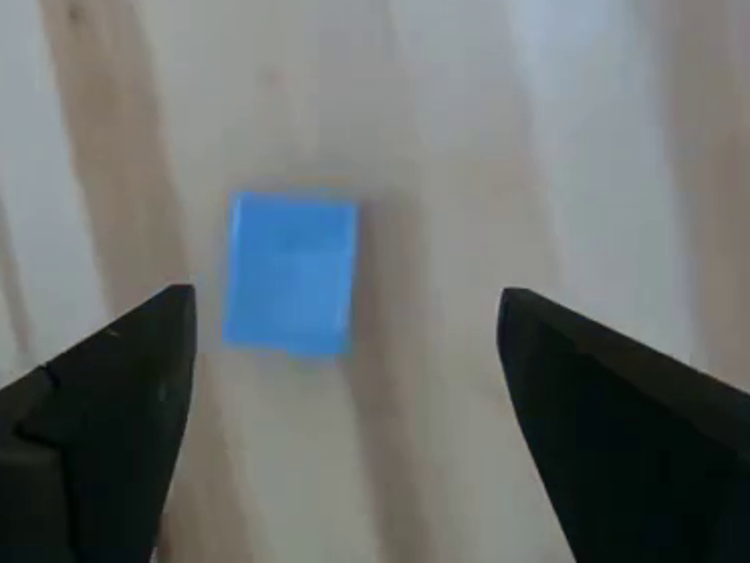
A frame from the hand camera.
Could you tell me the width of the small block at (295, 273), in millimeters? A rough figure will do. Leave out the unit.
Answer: 44
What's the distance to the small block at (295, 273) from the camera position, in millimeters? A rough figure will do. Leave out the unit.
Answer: 229
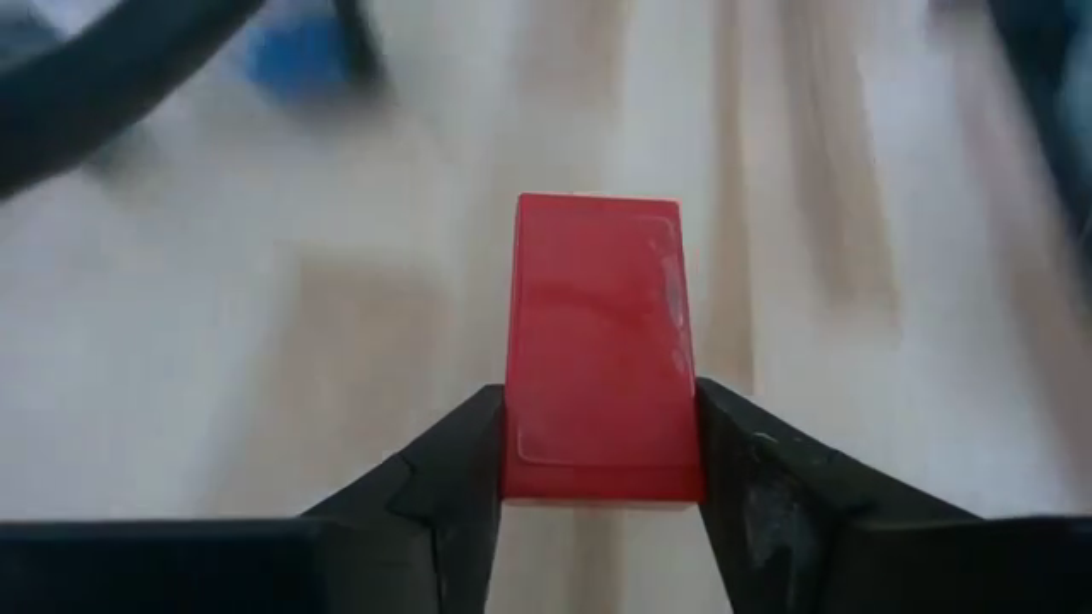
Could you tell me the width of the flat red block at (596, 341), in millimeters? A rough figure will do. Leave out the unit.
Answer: 33
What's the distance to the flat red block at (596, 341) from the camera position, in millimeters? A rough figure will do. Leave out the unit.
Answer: 100
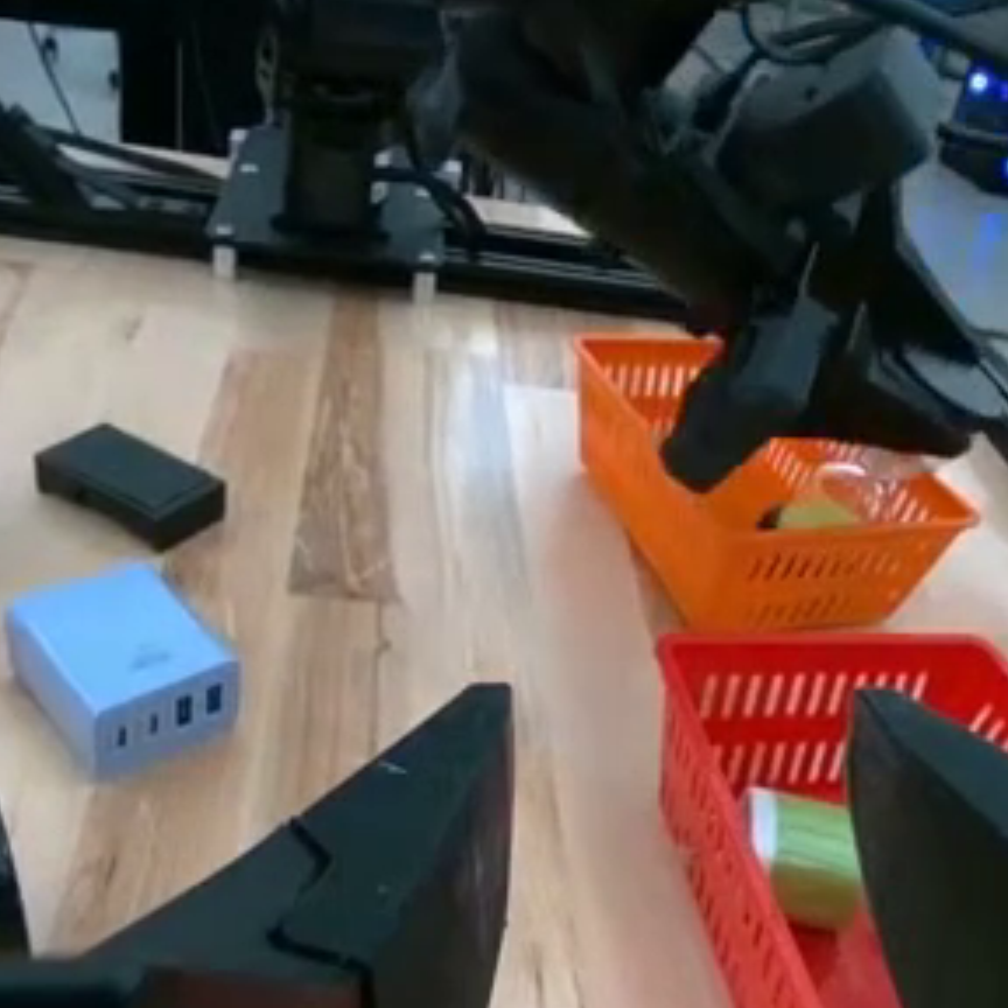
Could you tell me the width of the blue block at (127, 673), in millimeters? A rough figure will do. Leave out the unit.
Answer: 53
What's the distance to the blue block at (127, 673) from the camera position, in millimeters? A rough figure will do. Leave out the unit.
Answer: 315
